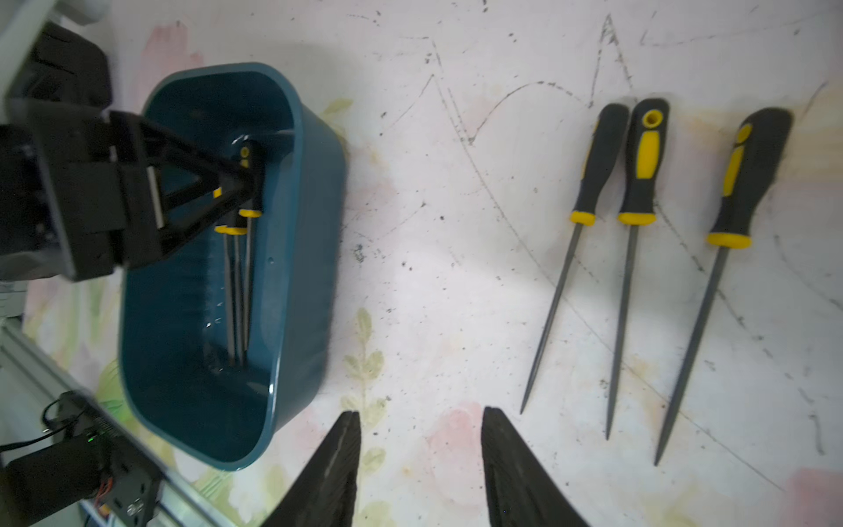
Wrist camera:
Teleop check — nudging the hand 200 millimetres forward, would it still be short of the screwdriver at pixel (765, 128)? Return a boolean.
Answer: False
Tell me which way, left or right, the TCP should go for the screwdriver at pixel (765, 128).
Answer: Right.
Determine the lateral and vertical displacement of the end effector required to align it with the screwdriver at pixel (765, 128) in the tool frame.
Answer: Right: 161 millimetres, up: 77 millimetres.
